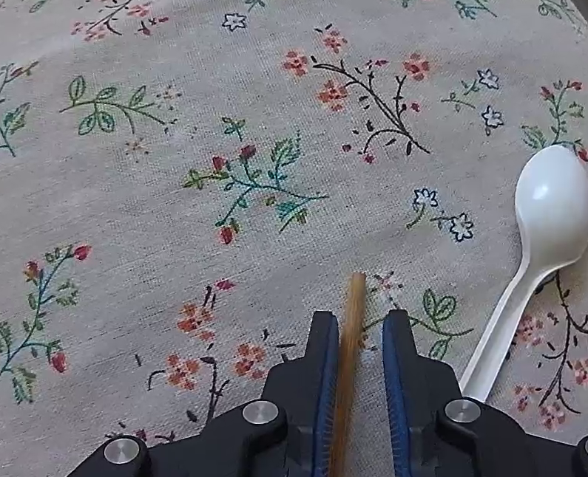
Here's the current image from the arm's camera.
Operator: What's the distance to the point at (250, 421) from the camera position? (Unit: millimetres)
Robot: 78 mm
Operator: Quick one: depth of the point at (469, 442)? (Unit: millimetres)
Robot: 71 mm
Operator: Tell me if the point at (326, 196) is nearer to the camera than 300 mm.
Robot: yes
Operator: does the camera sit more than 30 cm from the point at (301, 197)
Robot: no
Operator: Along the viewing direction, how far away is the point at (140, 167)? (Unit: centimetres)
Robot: 14.2 cm
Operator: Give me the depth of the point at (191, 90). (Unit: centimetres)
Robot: 15.1 cm
